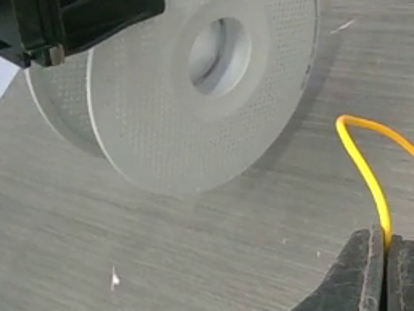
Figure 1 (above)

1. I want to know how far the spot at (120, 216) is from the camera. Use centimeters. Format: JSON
{"result_cm": 66.7}
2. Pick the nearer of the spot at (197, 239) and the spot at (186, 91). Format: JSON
{"result": "spot at (186, 91)"}
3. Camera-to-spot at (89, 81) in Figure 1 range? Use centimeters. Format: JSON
{"result_cm": 41.6}
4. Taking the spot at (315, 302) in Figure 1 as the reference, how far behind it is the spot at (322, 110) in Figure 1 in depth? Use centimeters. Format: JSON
{"result_cm": 47.7}
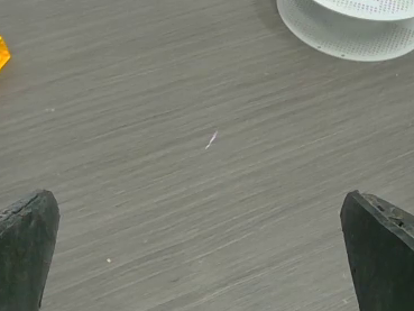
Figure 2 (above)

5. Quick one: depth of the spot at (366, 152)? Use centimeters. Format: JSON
{"result_cm": 49.8}
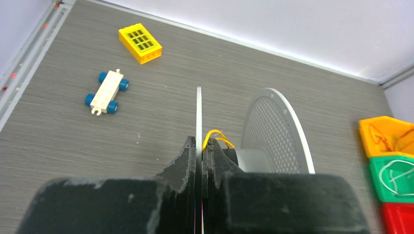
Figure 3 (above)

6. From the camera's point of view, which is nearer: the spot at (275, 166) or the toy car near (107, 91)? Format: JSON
{"result": "spot at (275, 166)"}
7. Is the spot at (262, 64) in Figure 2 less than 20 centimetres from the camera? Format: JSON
{"result": false}
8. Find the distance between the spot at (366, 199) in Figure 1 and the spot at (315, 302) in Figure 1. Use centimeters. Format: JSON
{"result_cm": 42.1}
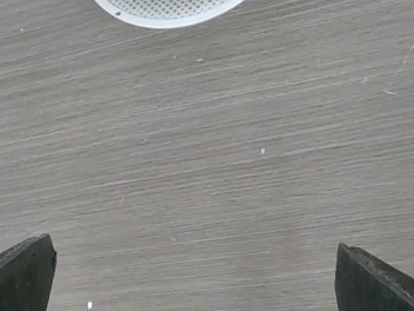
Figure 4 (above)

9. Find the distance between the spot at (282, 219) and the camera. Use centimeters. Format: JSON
{"result_cm": 35.3}
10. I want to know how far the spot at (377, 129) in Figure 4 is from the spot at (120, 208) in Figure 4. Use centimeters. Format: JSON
{"result_cm": 19.6}
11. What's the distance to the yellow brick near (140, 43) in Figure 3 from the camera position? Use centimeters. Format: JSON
{"result_cm": 52.9}
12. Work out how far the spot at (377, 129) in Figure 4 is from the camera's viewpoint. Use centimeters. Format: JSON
{"result_cm": 35.2}
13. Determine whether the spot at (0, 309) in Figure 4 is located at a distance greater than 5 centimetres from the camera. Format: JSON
{"result": true}
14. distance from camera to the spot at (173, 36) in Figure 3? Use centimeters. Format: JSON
{"result_cm": 61.7}
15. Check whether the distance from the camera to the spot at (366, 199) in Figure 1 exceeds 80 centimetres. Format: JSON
{"result": false}
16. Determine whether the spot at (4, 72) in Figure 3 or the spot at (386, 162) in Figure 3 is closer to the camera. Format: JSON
{"result": "spot at (4, 72) in Figure 3"}
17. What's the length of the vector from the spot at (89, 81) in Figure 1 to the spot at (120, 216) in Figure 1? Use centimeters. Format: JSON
{"result_cm": 26.9}
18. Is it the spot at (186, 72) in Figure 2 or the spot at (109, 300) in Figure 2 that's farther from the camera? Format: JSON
{"result": "spot at (186, 72) in Figure 2"}
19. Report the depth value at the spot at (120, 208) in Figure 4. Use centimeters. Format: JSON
{"result_cm": 38.9}
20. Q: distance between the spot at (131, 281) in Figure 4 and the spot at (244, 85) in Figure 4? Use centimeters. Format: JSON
{"result_cm": 16.9}
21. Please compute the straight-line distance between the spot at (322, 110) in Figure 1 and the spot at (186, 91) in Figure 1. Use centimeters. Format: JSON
{"result_cm": 16.2}
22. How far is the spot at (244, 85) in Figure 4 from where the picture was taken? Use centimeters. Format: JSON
{"result_cm": 38.8}
